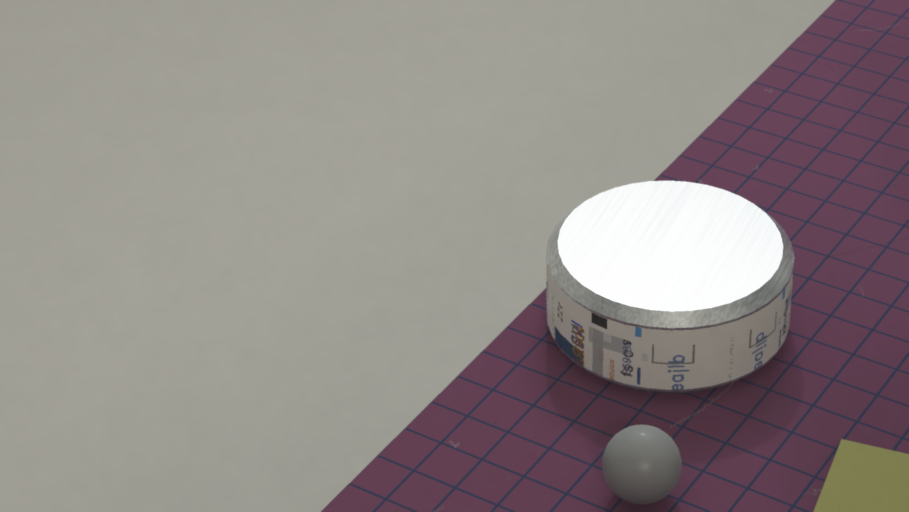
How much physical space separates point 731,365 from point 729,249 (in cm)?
4.1

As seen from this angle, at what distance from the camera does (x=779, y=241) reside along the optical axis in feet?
2.43

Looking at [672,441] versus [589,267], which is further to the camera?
[589,267]

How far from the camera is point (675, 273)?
0.73 meters

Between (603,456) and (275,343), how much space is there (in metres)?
1.16

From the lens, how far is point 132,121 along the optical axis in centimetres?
211.6

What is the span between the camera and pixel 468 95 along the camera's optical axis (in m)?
2.14

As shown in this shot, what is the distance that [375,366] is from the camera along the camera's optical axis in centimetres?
179.4

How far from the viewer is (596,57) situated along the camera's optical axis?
2.19 meters

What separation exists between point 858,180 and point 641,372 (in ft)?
0.52

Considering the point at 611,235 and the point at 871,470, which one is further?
the point at 611,235

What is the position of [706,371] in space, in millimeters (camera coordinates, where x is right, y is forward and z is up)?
(84, 723, -39)

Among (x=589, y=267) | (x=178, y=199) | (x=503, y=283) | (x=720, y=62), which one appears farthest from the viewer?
(x=720, y=62)

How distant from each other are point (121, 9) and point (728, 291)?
5.462ft

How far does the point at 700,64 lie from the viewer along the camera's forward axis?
7.129ft

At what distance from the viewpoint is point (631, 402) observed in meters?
0.73

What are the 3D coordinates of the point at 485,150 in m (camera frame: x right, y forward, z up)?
(0.029, 2.056, 0.100)

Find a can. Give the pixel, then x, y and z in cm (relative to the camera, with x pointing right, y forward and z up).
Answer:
[669,286], at (7.2, 72.3, -1.0)
